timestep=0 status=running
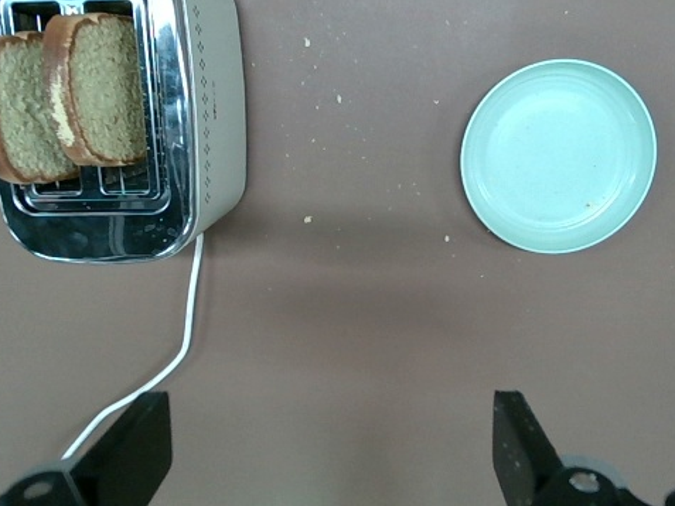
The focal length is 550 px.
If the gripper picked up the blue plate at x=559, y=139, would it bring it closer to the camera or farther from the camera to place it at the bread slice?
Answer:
Closer.
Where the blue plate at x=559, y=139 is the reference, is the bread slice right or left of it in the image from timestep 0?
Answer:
Left.
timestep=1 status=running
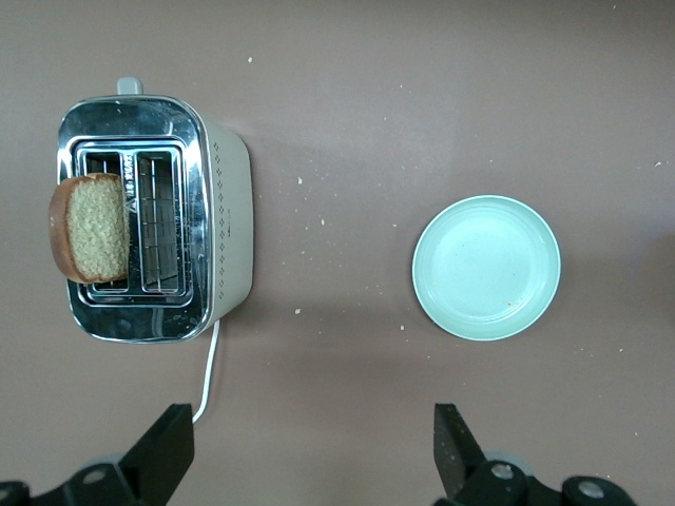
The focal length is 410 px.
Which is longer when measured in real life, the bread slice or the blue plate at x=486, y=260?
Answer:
The blue plate.
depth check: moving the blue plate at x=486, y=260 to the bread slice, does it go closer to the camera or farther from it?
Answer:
Closer.
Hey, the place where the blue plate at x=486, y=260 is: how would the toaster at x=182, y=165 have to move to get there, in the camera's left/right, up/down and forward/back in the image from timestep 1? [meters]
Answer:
Right by 0.354 m, down by 0.093 m, forward by 0.172 m.
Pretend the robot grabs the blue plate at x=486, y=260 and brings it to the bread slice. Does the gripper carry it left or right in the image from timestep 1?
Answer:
Left.
